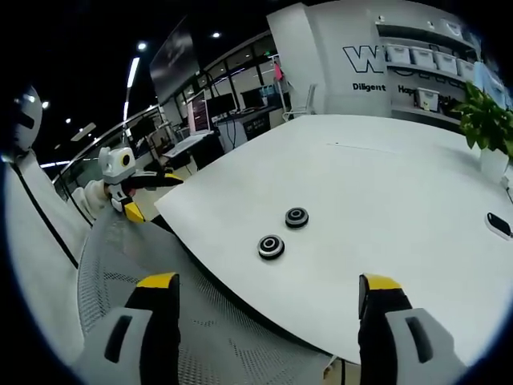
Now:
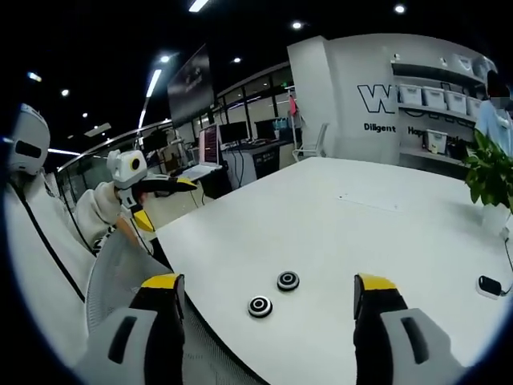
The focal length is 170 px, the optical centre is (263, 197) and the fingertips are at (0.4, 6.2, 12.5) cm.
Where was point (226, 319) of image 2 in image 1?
[235, 267]
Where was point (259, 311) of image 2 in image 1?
[270, 251]
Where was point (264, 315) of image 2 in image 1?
[276, 256]
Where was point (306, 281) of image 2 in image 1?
[315, 216]
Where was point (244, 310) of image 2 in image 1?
[253, 251]
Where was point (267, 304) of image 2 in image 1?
[278, 243]
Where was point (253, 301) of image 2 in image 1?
[263, 241]
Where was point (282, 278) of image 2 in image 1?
[290, 214]
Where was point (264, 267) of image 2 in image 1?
[269, 209]
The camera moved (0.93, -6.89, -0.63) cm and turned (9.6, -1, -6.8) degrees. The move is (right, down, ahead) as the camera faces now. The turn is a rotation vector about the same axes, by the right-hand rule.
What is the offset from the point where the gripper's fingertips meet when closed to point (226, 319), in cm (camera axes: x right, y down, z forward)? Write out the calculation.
Same point in image 1: (235, 267)
Lens distortion: too large to triangulate
Estimated depth ~ 24.7 cm
Right of the camera ~ -6.9 cm
Down from the camera ~ 22.3 cm
Offset = (right, down, depth) - fingertips = (-6.9, 22.3, 24.7) - (0.4, 6.2, 12.5) = (-7.3, 16.1, 12.2) cm
If I closed now, would that point be between the fingertips? no
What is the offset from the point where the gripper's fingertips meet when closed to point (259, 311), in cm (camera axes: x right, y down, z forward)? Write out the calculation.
Same point in image 1: (270, 251)
Lens distortion: too large to triangulate
Estimated depth ~ 24.5 cm
Right of the camera ~ -0.8 cm
Down from the camera ~ 19.6 cm
Offset = (right, down, depth) - fingertips = (-0.8, 19.6, 24.5) - (0.4, 6.2, 12.5) = (-1.2, 13.4, 12.0) cm
If I closed now, would that point be between the fingertips? no
